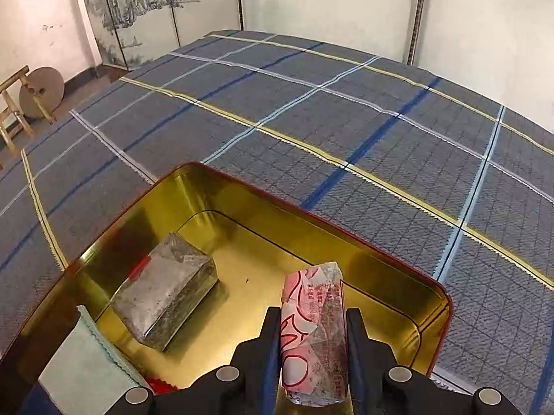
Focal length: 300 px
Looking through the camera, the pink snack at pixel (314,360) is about 9.3 centimeters away.
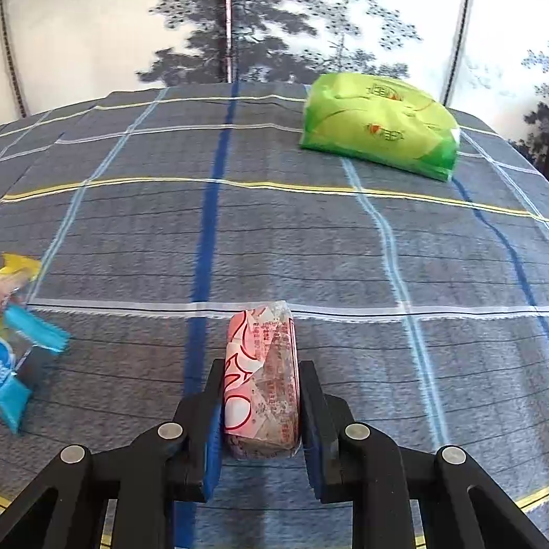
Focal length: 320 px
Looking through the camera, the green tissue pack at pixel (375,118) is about 22.1 centimeters away.
